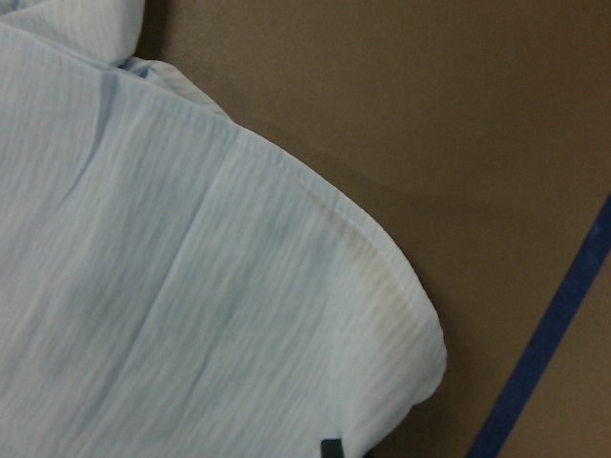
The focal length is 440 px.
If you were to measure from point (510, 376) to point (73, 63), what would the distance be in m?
0.23

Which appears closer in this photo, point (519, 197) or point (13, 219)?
point (519, 197)

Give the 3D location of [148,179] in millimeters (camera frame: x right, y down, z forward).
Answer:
(-70, -21, 195)

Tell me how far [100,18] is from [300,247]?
13.8cm

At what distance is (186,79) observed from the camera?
0.20 metres

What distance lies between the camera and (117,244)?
0.20m

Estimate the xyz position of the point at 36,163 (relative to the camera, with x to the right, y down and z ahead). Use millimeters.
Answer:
(-125, -30, 204)

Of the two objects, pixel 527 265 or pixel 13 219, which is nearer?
pixel 527 265

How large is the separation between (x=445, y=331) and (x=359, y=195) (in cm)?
6.6

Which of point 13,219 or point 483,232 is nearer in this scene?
point 483,232

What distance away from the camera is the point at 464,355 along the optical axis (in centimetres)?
17.8

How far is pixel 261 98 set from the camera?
0.19 m

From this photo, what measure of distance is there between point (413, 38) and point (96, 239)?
0.535 feet

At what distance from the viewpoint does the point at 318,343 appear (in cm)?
17.9

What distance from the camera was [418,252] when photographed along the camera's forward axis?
0.18 meters

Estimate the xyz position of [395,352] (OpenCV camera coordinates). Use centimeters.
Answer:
(3.1, 4.4, 15.4)

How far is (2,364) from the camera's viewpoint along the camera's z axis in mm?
203

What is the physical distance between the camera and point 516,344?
0.574 feet

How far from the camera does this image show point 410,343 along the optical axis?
0.15m

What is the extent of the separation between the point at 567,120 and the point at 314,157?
0.10 metres

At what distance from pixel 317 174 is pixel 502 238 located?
0.258ft
